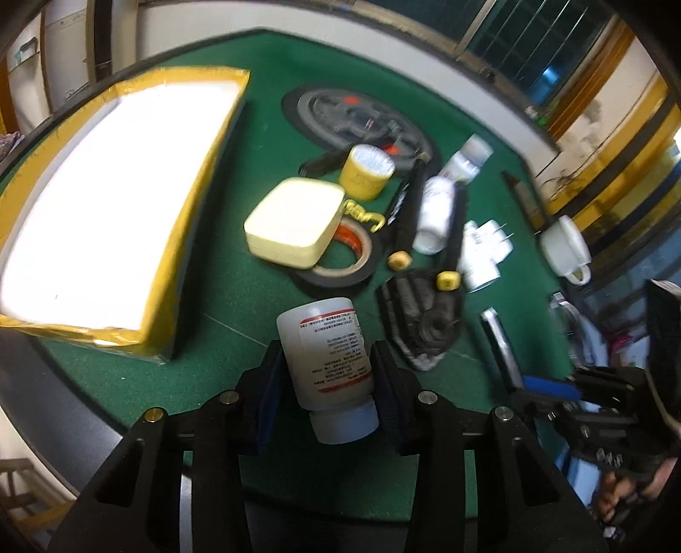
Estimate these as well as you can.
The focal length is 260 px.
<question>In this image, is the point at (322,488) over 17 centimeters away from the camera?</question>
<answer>Nope.</answer>
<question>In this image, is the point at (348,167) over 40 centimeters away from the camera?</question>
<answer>Nope.</answer>
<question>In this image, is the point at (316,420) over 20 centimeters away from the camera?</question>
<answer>Nope.</answer>
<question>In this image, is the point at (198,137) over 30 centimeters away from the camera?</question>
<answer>Nope.</answer>
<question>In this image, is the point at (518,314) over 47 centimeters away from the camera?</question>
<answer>Nope.</answer>
